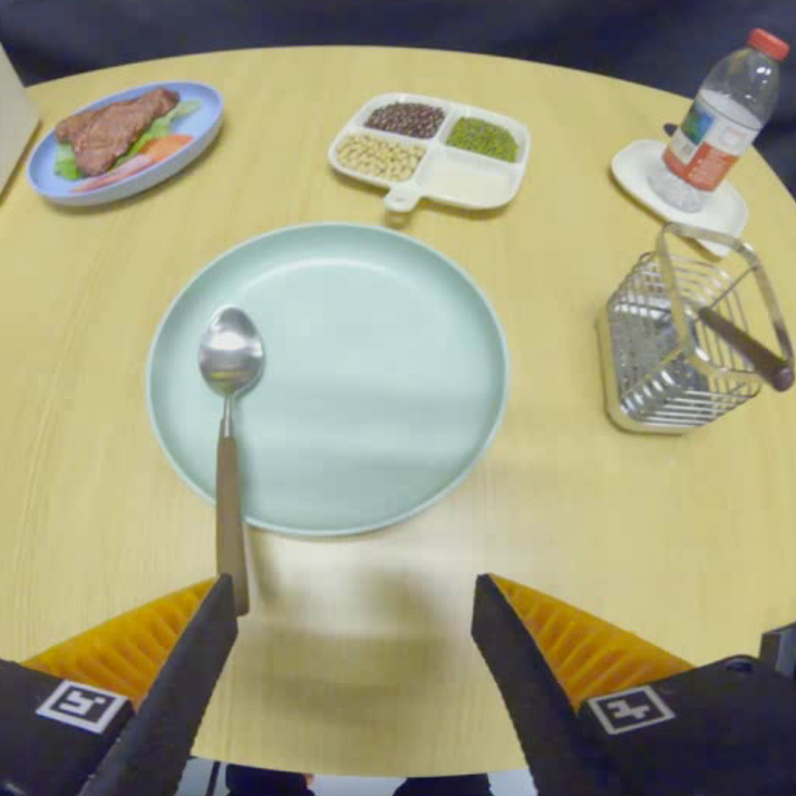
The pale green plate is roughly 20.5 centimetres across.
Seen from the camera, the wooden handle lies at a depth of 19.4 centimetres.
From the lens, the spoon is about 24.8 centimetres away.
